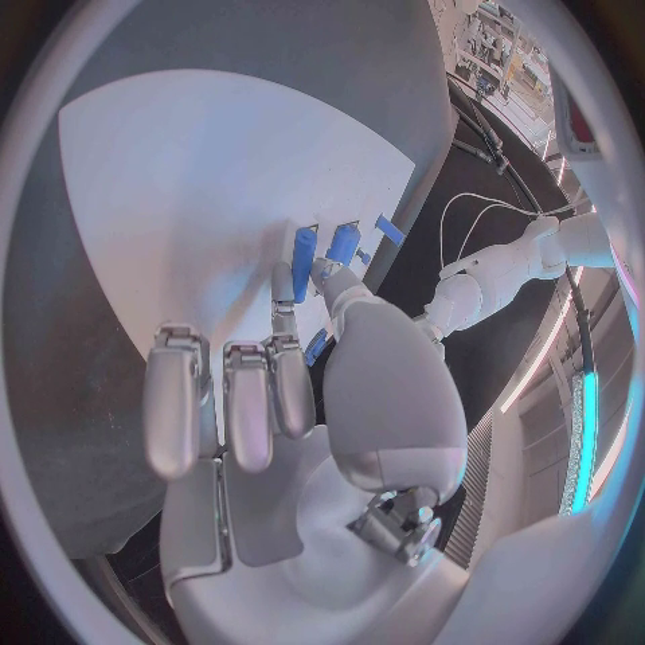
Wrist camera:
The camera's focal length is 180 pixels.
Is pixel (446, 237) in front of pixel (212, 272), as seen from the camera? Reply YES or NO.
NO
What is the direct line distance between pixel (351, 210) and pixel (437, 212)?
0.616 m
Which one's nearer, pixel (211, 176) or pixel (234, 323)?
pixel (211, 176)
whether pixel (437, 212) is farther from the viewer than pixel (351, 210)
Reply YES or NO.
YES
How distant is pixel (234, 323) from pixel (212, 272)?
0.050 m
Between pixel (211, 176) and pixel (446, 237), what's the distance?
0.768 m
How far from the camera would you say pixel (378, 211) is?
0.236 m
